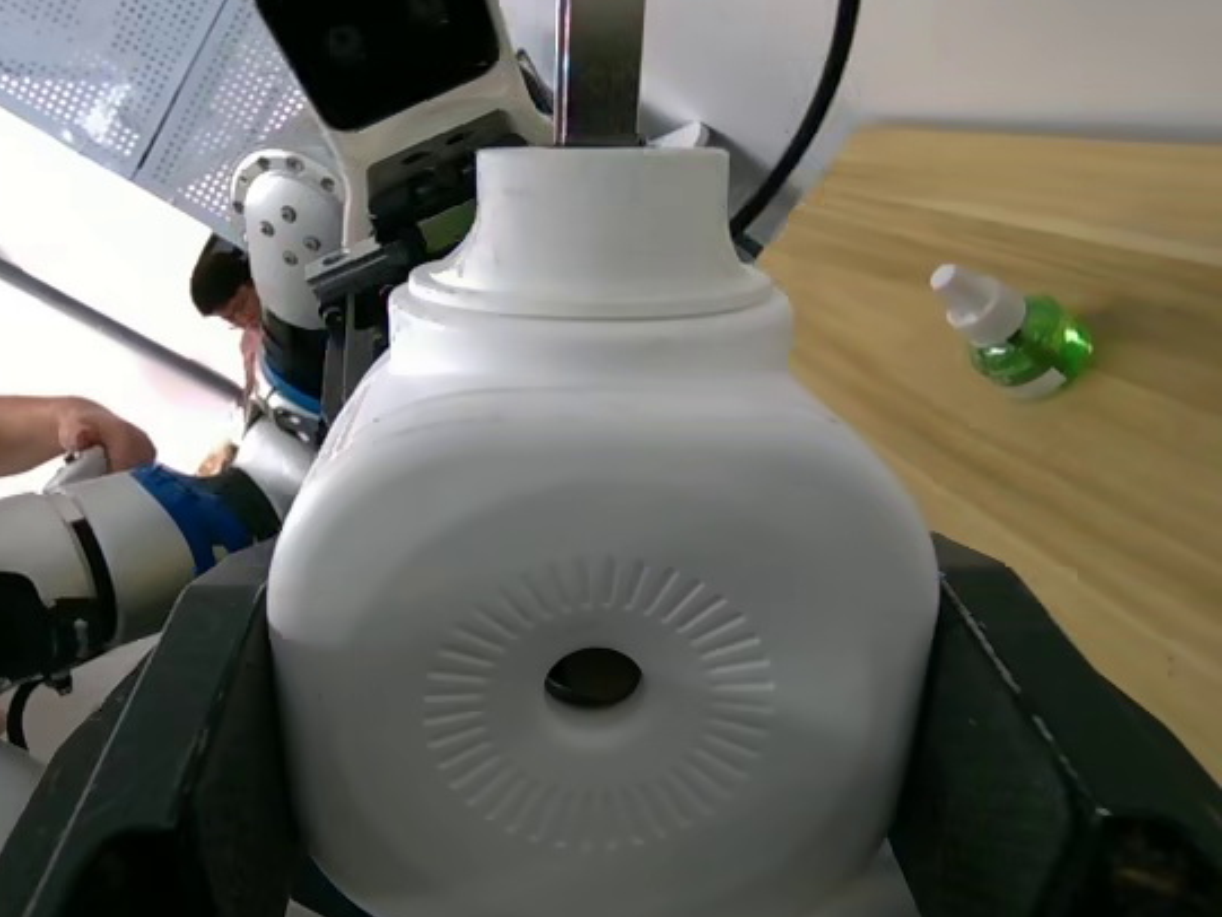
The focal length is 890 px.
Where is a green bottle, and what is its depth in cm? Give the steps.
Position in the image: (1028, 344)
Edge pixels: (934, 274), (1073, 378)
Size in pixels = √((1073 − 934)² + (378 − 274)²) = 174 px
Actual size ≈ 7.8 cm
Distance = focal length × actual size ÷ size in pixels = 890 × 7.8 ÷ 174 = 39.9 cm
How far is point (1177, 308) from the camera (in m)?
0.364
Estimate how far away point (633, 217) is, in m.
0.070
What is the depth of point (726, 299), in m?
0.072
